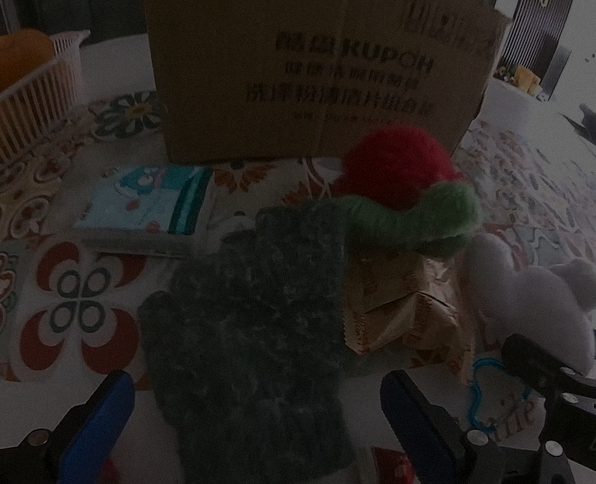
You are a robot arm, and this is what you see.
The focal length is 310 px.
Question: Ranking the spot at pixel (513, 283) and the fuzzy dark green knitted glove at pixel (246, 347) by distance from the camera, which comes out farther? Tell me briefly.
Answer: The spot at pixel (513, 283), by depth.

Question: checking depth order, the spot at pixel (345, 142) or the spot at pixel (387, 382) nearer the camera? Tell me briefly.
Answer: The spot at pixel (387, 382) is in front.

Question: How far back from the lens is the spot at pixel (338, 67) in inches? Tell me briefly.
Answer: 6.6 inches from the camera.

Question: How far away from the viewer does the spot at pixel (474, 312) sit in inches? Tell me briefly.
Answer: Close to 6.8 inches.

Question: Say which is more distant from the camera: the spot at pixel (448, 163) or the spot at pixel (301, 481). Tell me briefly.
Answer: The spot at pixel (448, 163), I'd say.

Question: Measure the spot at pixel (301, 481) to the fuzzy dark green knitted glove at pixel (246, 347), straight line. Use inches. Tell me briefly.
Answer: Looks like 2.2 inches.

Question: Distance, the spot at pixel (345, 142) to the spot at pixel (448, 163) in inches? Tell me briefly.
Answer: Roughly 3.4 inches.

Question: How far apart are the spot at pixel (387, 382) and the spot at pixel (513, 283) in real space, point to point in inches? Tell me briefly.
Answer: Close to 4.0 inches.

